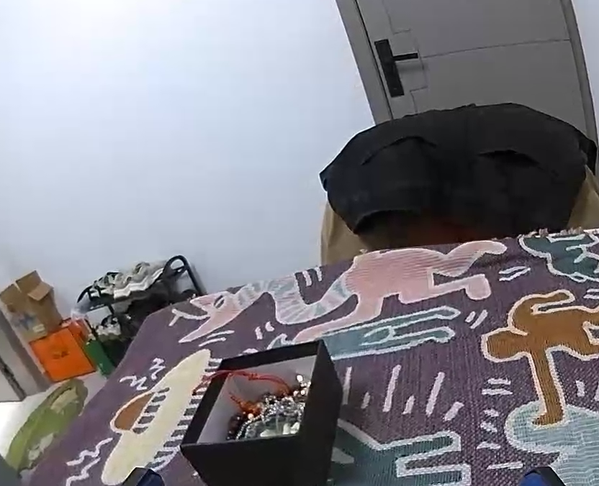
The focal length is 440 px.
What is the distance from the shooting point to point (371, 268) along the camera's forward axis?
578 mm

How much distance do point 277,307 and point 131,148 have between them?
5.422 ft

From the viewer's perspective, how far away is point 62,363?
245.7cm

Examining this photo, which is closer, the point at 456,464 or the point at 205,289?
the point at 456,464

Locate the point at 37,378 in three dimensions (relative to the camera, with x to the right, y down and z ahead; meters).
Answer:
(-1.781, 0.791, 2.511)

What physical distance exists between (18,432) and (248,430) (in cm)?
261.4

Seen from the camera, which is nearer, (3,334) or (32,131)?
(32,131)

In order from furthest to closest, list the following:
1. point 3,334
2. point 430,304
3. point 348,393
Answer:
1. point 3,334
2. point 430,304
3. point 348,393

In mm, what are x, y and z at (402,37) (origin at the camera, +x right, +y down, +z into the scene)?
(367, -813, 1557)

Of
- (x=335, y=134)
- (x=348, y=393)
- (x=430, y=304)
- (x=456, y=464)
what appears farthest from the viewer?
(x=335, y=134)

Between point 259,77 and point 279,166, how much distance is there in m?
0.395

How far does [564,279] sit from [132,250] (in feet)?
6.849

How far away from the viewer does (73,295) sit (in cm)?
238.6

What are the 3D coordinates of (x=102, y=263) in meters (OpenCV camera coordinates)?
(-1.064, 0.065, 2.248)

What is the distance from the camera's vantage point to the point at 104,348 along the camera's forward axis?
221.7 centimetres

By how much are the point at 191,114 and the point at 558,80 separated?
59.29 inches

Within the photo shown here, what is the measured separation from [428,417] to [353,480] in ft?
0.270

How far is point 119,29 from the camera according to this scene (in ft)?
5.760

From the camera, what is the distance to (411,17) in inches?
59.75

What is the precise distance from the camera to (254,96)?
69.98 inches

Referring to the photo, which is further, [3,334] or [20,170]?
[3,334]

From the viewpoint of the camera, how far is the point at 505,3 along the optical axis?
55.47 inches

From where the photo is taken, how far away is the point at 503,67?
151.3 cm
